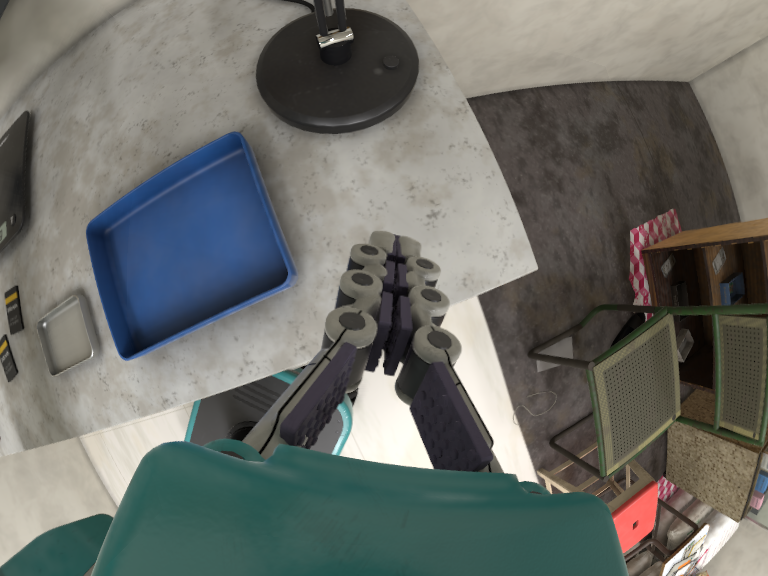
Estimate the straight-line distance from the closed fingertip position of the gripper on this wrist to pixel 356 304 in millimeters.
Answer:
48

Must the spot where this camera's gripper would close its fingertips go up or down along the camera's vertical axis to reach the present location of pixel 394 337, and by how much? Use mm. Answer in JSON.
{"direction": "down", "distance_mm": 24}

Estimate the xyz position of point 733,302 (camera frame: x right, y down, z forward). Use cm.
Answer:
(143.7, 6.0, 79.2)

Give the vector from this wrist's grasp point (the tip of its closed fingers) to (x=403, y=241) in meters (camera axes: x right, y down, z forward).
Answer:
(0.006, -0.013, 0.000)

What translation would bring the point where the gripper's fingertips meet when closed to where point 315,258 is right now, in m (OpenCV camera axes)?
(-0.064, -0.018, 0.138)

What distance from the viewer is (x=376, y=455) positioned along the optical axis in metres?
1.114

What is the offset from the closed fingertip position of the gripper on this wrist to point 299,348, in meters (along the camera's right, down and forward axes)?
(-0.079, 0.063, 0.137)

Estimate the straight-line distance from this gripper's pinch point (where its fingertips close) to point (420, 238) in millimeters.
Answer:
152

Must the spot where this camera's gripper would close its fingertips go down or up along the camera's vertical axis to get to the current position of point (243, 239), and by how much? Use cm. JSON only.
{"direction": "up", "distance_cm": 3.6}

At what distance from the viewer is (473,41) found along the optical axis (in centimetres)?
74.4

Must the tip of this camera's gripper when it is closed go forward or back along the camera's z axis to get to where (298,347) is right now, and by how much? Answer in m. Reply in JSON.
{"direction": "forward", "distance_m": 0.137}

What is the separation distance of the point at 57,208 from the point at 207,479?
0.474 meters

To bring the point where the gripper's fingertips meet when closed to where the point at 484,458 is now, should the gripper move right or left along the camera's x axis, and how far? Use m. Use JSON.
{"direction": "right", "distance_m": 0.019}

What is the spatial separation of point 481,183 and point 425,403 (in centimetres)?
26.2

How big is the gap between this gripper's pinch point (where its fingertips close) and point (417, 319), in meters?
0.049

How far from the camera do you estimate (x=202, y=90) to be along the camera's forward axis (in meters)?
0.276

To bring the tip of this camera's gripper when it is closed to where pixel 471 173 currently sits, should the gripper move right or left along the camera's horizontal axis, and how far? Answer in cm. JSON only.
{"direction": "right", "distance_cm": 8.2}

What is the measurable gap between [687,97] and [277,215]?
2653mm

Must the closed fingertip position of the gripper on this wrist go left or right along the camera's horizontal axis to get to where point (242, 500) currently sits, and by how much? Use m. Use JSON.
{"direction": "left", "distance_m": 0.021}

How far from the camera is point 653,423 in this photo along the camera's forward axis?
75.3 cm
